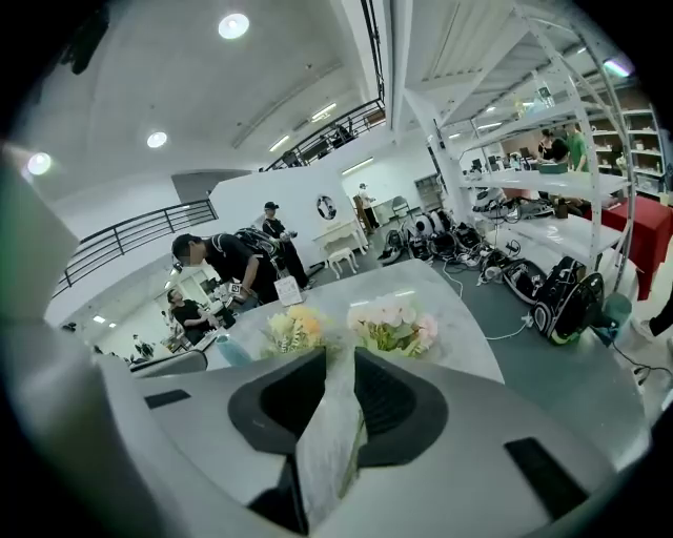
1. What's the distance to the point at (315,149) from the camera position? (Unit: feet) Digits only.
14.4
2. distance camera the point at (318,246)
(Unit: feet) Digits only.
11.7
3. Please report the distance between the lens and the point at (453,352). (Unit: feet) Digits only.
0.7
